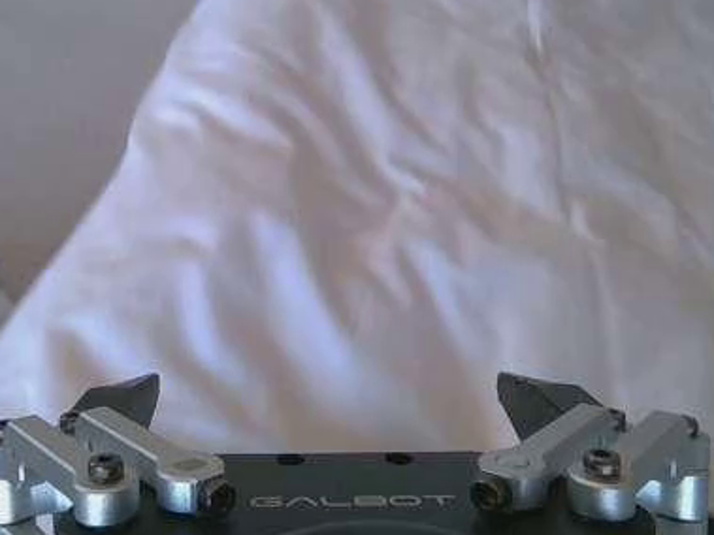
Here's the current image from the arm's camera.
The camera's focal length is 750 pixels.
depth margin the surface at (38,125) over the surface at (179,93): 6.0 in
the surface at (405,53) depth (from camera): 25.7 in
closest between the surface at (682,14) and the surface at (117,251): The surface at (117,251)
